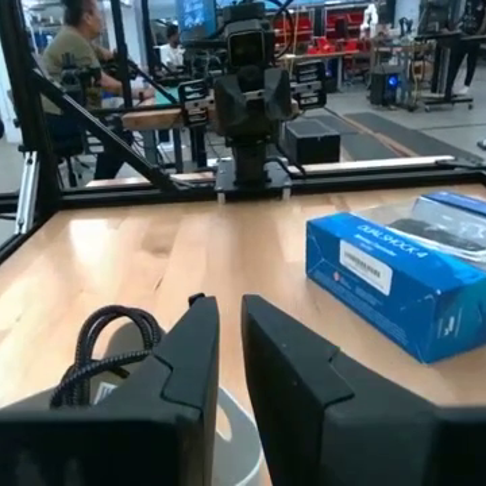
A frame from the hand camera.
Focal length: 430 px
gap fingertips the blue box at (x=469, y=272): 30 cm
